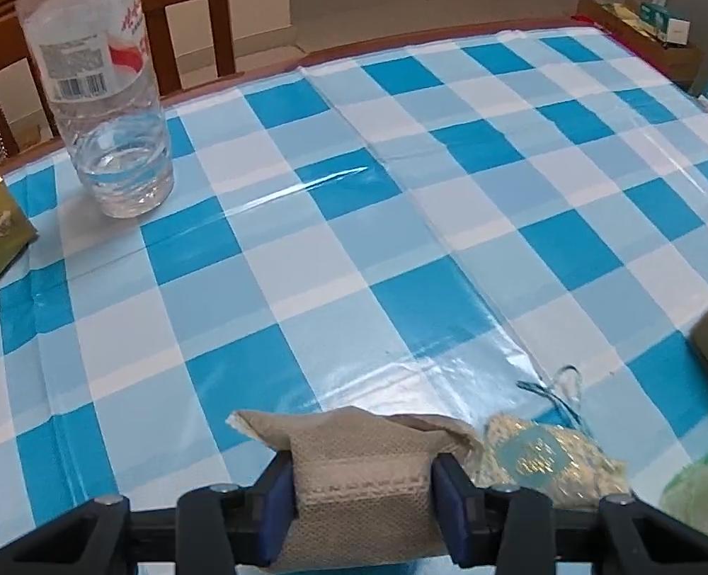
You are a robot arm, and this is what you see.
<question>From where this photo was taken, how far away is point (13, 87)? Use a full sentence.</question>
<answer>The range from the camera to point (13, 87) is 1.50 meters.</answer>
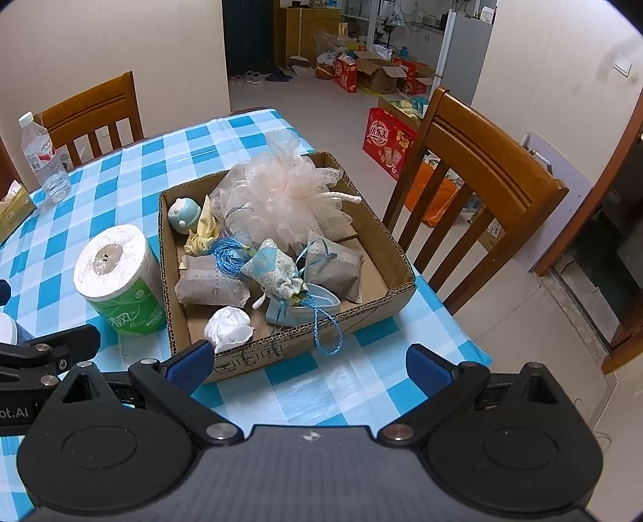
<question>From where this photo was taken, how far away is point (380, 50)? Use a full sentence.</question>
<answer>The range from the camera to point (380, 50) is 2.77 meters.</answer>
